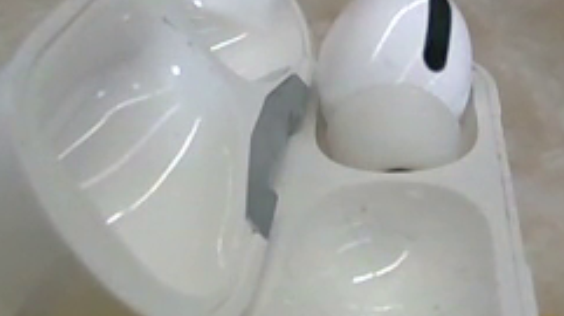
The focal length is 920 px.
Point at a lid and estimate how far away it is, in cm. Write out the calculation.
Position in the image: (113, 162)
Opposite edges: (31, 37), (261, 267)
Apparent span = √((261 − 31)² + (267 − 37)²) = 325 px
True span ≈ 2.2 cm
Distance = focal length × true span / apparent span = 920 × 2.2 / 325 = 6.2 cm
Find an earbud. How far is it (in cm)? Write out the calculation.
Position in the image: (394, 80)
Opposite edges: (317, 76), (471, 76)
Apparent span = 471 − 317 = 154 px
True span ≈ 1.5 cm
Distance = focal length × true span / apparent span = 920 × 1.5 / 154 = 9.0 cm
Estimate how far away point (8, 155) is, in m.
0.050
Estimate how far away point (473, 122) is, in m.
0.086
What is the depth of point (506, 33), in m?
0.515
